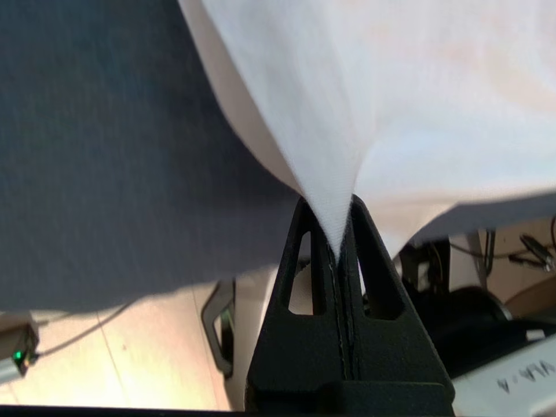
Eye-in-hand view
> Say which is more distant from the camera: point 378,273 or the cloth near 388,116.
The cloth near 388,116.
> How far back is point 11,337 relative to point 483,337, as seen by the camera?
Roughly 0.359 meters.
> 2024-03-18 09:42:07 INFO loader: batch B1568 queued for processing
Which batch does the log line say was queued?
The log line says batch B1568 was queued.
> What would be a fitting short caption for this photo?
Robot gripper pinching white fabric
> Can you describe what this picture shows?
A black two-fingered gripper pinches the edge of a piece of white fabric in front of a dark blue-grey surface, with a pale floor, cables and some equipment visible below.
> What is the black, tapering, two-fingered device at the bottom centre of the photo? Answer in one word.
Gripper
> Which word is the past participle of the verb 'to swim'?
The past participle of 'to swim' is 'swum'.
